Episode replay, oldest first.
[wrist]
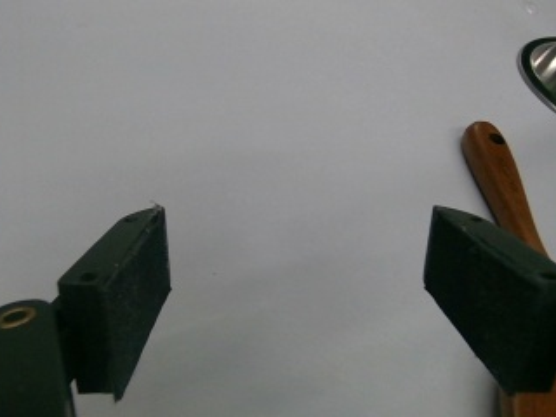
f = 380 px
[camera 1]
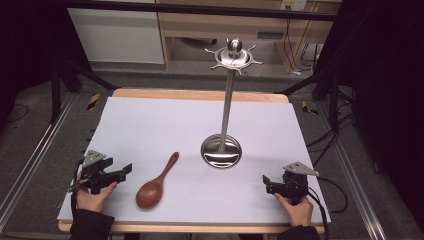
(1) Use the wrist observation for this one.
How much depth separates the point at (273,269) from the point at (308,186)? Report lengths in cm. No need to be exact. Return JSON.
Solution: {"answer_cm": 3}
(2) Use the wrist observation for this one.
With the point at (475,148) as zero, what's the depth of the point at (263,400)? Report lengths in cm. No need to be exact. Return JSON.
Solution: {"answer_cm": -9}
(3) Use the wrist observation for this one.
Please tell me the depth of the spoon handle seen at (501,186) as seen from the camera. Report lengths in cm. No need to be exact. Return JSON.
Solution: {"answer_cm": 20}
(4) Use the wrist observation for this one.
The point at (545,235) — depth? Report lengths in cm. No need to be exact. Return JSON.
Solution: {"answer_cm": 20}
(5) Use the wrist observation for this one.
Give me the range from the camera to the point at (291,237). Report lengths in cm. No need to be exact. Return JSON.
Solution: {"answer_cm": 17}
